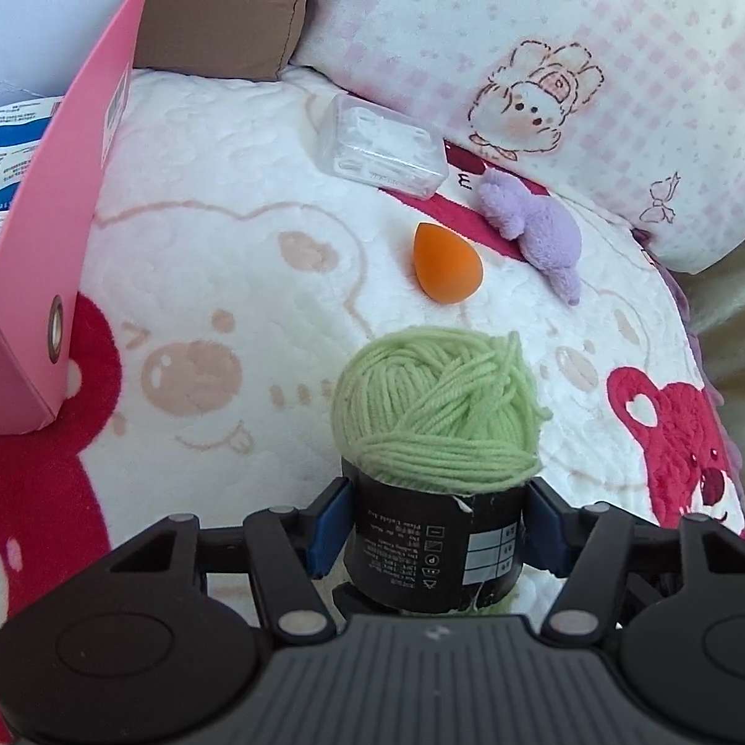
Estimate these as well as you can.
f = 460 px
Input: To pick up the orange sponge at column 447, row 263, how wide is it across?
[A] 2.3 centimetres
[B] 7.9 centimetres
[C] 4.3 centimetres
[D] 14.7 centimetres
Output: [C] 4.3 centimetres
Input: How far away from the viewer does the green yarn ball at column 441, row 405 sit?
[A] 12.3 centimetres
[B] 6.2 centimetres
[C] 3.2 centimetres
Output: [A] 12.3 centimetres
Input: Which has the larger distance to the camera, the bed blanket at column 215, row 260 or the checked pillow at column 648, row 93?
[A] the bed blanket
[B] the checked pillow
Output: [B] the checked pillow
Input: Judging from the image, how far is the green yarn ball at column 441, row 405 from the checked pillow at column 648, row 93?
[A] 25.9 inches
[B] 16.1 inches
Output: [B] 16.1 inches
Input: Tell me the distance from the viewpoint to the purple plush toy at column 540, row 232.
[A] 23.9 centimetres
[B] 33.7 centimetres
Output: [B] 33.7 centimetres
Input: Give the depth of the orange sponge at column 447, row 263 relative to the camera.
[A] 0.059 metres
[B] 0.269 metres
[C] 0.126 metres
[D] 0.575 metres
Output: [B] 0.269 metres
